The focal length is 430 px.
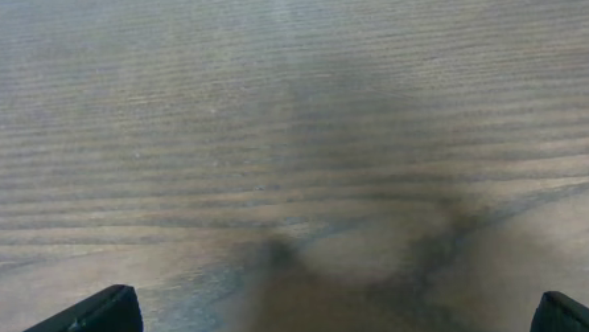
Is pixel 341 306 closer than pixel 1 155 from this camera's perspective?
Yes

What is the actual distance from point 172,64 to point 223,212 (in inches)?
3.67

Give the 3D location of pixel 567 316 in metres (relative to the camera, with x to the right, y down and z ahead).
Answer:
(0.052, 0.029, 0.077)

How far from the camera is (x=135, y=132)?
0.723ft

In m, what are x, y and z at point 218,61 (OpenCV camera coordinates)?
(-0.040, -0.056, 0.234)

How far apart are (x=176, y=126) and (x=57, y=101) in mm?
70

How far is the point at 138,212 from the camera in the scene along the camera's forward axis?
7.90 inches

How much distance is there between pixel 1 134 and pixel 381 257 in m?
0.201

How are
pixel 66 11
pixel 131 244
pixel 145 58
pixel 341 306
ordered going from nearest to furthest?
pixel 341 306, pixel 131 244, pixel 145 58, pixel 66 11

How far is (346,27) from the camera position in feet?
0.762

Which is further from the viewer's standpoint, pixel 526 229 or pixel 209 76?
pixel 209 76

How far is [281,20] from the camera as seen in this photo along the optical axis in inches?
9.49

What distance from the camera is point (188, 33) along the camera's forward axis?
246mm

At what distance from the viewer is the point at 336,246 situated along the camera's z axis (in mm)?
180

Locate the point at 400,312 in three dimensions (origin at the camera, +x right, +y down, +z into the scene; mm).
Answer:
(42, 57, 165)

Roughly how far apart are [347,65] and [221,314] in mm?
133

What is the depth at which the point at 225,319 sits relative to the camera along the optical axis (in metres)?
0.174

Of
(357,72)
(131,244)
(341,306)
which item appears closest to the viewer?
(341,306)

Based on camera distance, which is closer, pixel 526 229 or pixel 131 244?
pixel 526 229

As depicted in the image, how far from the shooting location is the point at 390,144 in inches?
7.77

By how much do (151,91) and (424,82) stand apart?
14.1 centimetres

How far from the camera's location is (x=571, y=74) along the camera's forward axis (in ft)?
0.654

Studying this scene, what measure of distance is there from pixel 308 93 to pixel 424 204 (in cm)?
8.0
